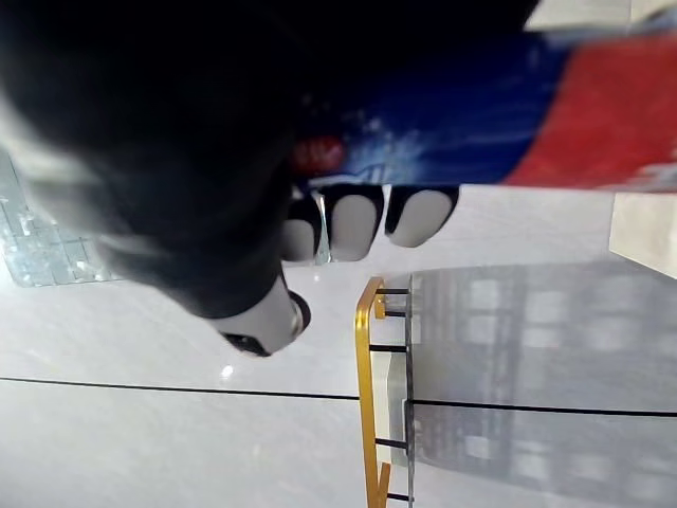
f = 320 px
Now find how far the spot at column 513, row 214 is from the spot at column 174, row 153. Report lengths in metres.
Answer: approx 0.347 metres
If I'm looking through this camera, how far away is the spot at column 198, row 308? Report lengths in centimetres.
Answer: 7.7 centimetres, roughly.
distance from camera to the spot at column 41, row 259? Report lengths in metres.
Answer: It's roughly 0.501 metres from the lens.
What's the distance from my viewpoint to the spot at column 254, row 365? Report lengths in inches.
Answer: About 18.6 inches.
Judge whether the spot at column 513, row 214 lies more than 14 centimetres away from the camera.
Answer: Yes
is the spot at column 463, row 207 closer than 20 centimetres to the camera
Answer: No
